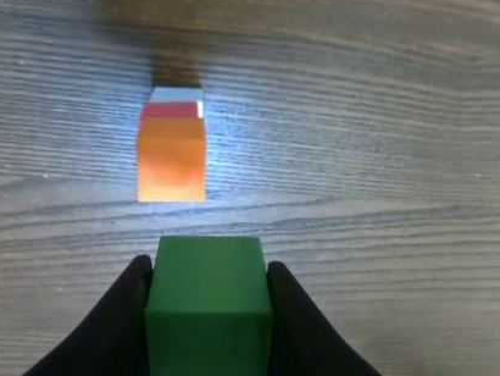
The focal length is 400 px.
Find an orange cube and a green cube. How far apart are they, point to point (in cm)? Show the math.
Orange cube: at (172, 166), depth ~ 15.3 cm
Green cube: at (209, 291), depth ~ 8.5 cm
Difference in the image plane ~ 2.9 cm
Depth difference = 15.3 - 8.5 = 6.8 cm
Total distance = sqrt(difference in the image plane**2 + depth difference**2) = sqrt(2.9**2 + 6.8**2) = 7.4 cm
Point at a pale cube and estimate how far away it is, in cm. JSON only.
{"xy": [178, 95], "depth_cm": 19.8}
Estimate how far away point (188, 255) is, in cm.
9.6
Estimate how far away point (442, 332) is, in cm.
29.4
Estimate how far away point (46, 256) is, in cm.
25.2
